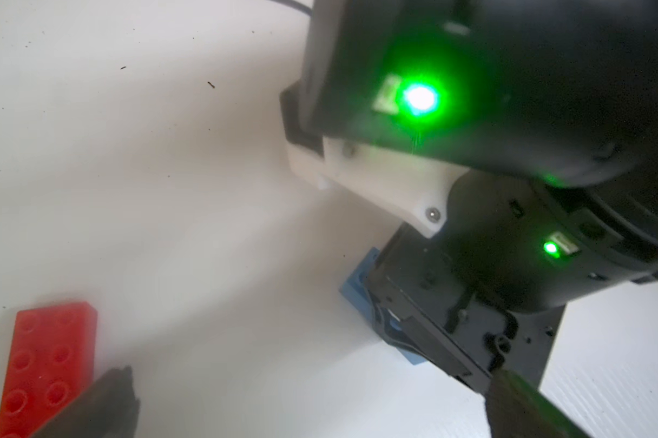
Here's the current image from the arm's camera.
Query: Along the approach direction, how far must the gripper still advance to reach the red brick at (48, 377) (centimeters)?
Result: approximately 5.1 centimeters
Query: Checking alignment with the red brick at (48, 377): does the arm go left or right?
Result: left
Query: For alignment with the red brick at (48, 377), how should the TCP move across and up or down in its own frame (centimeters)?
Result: left by 12.4 centimeters, down by 6.5 centimeters
